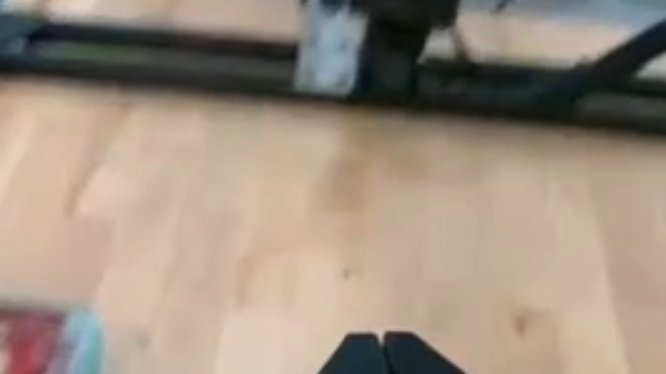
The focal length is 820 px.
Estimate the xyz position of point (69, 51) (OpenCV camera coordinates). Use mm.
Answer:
(-241, -123, 744)

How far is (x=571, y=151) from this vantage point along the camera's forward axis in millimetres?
713

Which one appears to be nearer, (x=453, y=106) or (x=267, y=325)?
(x=267, y=325)

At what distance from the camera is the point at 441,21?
2.242 ft

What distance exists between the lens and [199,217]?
62.7cm

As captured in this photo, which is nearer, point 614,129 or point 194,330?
point 194,330

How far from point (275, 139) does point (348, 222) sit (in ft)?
0.367

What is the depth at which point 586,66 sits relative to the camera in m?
0.712

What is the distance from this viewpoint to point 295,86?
727 millimetres

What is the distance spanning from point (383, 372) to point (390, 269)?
1.688 feet

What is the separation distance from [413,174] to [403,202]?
0.116ft

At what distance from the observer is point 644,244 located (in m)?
0.641

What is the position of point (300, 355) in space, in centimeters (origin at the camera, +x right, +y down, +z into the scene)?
(-2.2, 11.4, 54.3)

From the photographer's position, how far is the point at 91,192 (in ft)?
2.095

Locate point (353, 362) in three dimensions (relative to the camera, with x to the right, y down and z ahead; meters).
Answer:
(0.002, 0.021, 0.095)

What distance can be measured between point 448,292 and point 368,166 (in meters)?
0.141

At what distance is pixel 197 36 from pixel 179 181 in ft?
0.567

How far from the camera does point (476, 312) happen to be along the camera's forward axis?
0.579m

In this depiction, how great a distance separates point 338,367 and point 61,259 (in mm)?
532

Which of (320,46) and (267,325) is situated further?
(320,46)

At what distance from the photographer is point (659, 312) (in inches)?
23.28
